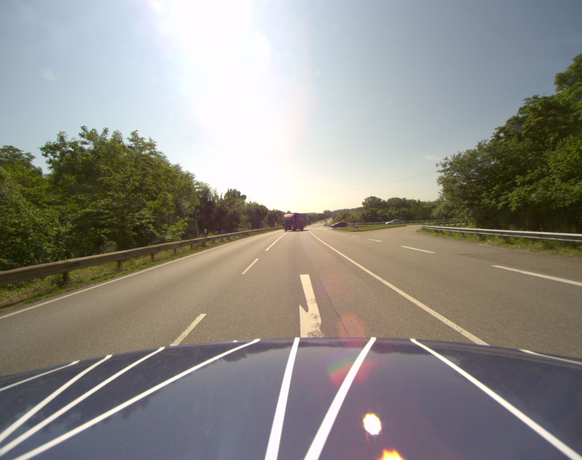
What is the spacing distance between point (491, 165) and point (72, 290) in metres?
31.8

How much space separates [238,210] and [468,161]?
27323 millimetres

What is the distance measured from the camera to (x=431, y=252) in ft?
35.0

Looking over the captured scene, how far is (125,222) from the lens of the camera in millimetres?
14944

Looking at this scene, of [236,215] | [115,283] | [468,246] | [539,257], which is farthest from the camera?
[236,215]

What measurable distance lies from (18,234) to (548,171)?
31767 mm

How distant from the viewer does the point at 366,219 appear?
7876cm

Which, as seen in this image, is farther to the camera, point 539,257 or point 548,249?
point 548,249

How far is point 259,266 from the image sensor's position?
8.69 m

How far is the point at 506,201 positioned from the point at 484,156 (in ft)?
15.0

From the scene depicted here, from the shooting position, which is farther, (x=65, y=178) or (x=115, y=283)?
(x=65, y=178)

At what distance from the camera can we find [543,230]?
695 inches

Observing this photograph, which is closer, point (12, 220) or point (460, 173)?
point (12, 220)

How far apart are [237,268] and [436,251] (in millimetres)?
9464

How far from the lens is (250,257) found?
11.4m

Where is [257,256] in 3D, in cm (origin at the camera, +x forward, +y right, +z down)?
(1125, -163, 132)

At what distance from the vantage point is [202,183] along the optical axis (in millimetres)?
29169

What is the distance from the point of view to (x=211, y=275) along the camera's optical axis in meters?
7.52

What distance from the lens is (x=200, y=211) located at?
29044 millimetres

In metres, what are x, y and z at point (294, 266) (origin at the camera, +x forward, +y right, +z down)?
(8.55, 0.14, 1.36)

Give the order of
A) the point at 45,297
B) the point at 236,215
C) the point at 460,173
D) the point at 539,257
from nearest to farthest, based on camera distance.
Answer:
the point at 45,297 → the point at 539,257 → the point at 460,173 → the point at 236,215

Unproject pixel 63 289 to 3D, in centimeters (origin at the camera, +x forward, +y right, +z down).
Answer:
(638, -621, 163)

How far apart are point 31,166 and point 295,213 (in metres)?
38.8
